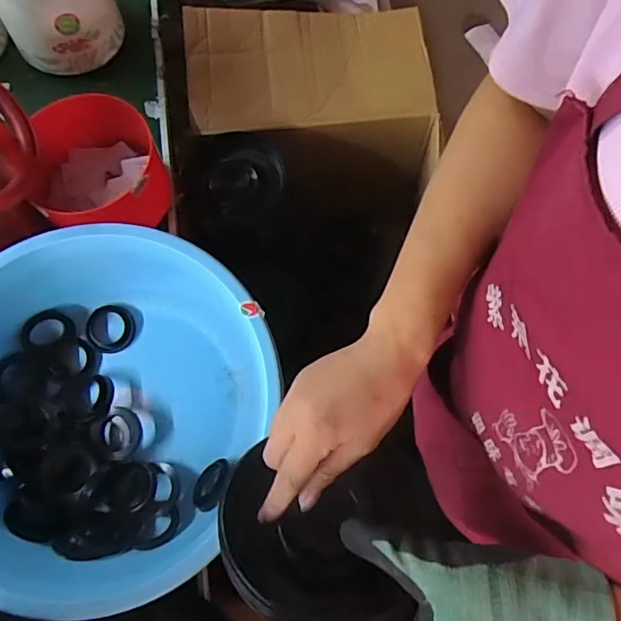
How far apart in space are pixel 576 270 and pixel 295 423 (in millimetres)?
201

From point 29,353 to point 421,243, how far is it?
502 mm

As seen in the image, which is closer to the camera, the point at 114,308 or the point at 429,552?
the point at 429,552

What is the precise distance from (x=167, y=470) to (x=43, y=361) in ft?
0.67

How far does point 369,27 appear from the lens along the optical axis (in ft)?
2.92

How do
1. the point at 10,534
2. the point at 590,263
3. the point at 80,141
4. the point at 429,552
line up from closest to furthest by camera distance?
the point at 590,263
the point at 429,552
the point at 10,534
the point at 80,141

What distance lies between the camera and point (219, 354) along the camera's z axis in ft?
2.13

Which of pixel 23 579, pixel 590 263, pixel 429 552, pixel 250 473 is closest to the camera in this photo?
pixel 590 263

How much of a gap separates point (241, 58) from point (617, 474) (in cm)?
84.6

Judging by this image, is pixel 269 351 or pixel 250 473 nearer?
pixel 250 473

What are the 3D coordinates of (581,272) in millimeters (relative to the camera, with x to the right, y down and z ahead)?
(118, -17, 227)

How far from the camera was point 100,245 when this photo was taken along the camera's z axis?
568mm

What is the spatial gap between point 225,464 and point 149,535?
0.360 ft

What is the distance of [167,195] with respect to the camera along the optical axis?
0.73 meters

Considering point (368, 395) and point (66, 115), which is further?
point (66, 115)

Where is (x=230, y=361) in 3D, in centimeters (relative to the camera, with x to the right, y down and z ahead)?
(-9.9, 6.4, 64.4)

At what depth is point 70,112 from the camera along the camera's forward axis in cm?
70.1

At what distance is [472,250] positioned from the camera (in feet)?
1.22

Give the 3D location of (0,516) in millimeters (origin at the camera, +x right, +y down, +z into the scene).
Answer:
(-326, 217, 546)

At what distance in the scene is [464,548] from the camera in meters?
0.33

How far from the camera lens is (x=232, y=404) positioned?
0.64 metres

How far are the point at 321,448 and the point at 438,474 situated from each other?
0.20 m

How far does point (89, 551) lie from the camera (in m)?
0.54
